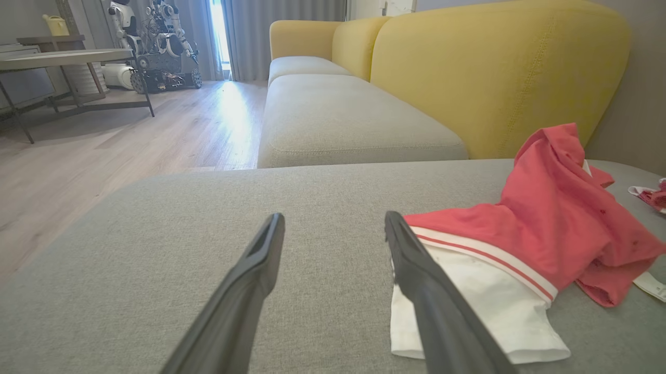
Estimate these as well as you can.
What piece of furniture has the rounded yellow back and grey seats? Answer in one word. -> Sofa
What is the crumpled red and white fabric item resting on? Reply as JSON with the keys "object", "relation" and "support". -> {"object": "red and white fabric item", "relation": "on", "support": "grey upholstered surface"}
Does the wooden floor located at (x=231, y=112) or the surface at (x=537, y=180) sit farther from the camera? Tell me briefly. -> the wooden floor located at (x=231, y=112)
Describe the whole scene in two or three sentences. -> A gripper with two dark fingers is held over a grey upholstered surface, with a crumpled red and white garment on the right. Behind it is a long sofa with a yellow back and grey seats. Further back on the left are a wooden floor, a table, curtains and what looks like robotic equipment.
